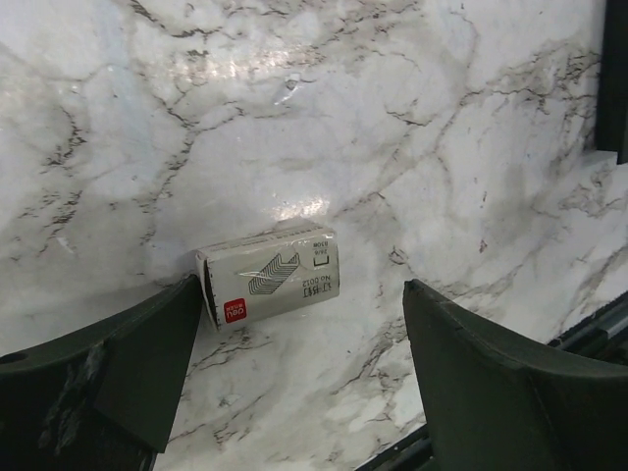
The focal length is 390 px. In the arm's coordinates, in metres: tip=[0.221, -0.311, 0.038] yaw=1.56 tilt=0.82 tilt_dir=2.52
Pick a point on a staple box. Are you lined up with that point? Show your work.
Staple box: pixel (270, 273)
Going straight down, the gripper lands at: (291, 283)
Offset right in the picture ≈ -0.009 m
Offset up in the picture ≈ 0.006 m
Picture right, in the arm's axes = (cos(yaw), sin(yaw)) = (cos(1.56), sin(1.56)) = (0.011, 1.000)
Picture up, in the arm's axes = (-sin(yaw), cos(yaw)) = (-1.000, 0.011)
Move = offset right × picture right + offset up × picture up = -0.009 × (0.011, 1.000) + 0.006 × (-1.000, 0.011) = (-0.006, -0.009) m
Target = tip + move = (0.221, -0.311) + (-0.006, -0.009) = (0.215, -0.320) m
Distance to move = √((-0.006)² + (-0.009)²) = 0.011 m
Lined up (within 0.02 m)? 0.011 < 0.02, so yes
